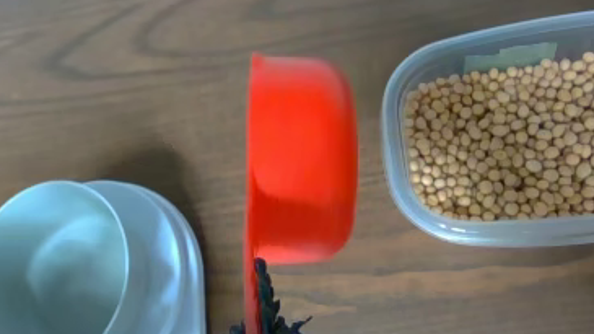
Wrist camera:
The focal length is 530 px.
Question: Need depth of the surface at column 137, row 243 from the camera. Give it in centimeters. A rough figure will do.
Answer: about 32 cm

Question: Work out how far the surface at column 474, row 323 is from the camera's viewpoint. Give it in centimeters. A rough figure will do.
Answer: about 32 cm

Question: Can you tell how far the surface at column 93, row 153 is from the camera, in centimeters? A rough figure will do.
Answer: about 43 cm

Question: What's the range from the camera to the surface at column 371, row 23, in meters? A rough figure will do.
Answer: about 0.41 m

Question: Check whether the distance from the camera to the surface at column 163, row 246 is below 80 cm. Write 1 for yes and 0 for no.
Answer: 1

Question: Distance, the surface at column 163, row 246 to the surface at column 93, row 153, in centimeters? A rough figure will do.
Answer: about 13 cm

